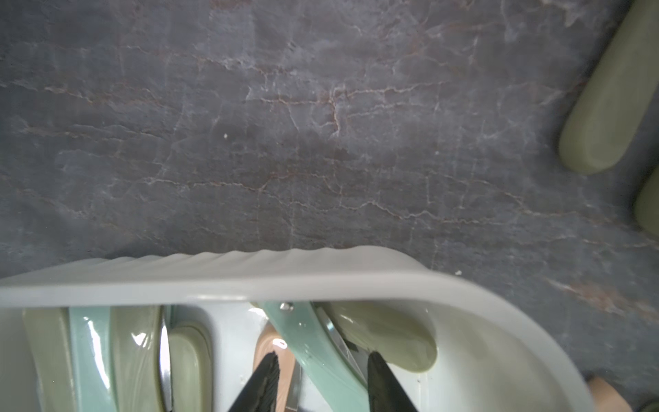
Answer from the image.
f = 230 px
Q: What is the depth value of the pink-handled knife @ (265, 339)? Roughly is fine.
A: Estimated at 12 cm.
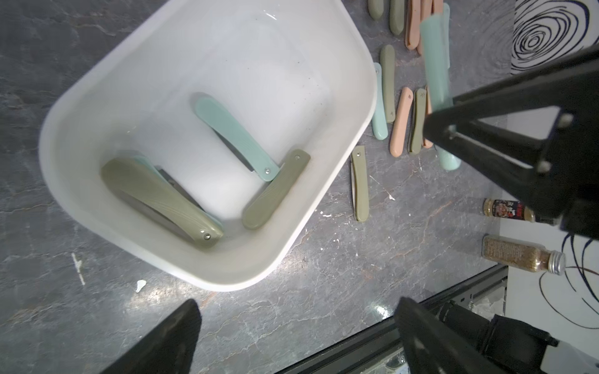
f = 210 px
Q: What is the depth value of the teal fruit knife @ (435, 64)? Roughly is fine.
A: Estimated at 13 cm.
